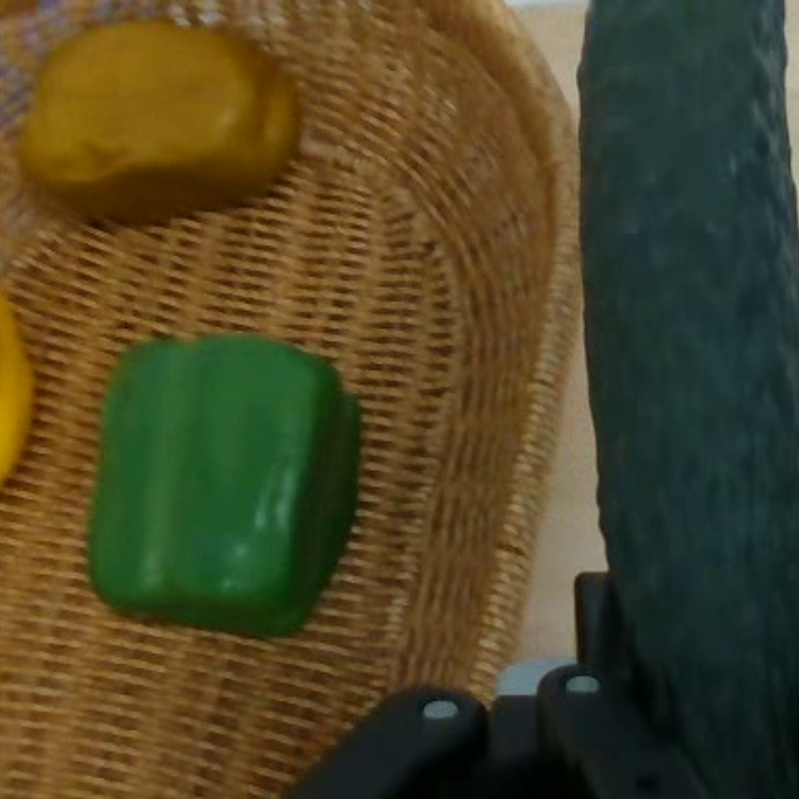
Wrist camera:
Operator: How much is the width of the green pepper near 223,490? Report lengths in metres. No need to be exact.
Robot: 0.07 metres or so.
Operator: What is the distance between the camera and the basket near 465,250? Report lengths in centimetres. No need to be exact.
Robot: Somewhere near 40 centimetres.
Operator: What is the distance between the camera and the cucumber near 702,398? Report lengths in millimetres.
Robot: That's 152 millimetres.
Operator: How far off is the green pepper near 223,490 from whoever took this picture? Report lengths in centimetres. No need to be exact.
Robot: 33 centimetres, roughly.
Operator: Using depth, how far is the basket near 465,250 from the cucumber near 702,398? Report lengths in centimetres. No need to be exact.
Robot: I'd say 26 centimetres.
